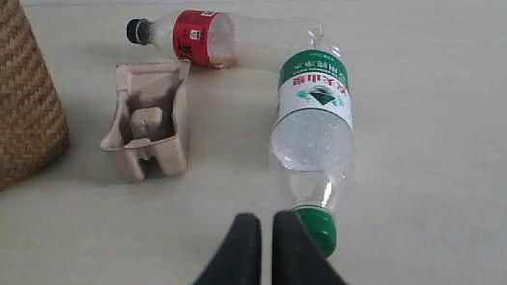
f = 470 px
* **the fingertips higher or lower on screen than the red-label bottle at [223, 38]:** lower
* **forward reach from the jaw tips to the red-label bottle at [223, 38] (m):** 0.410
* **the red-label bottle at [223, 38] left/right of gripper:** left
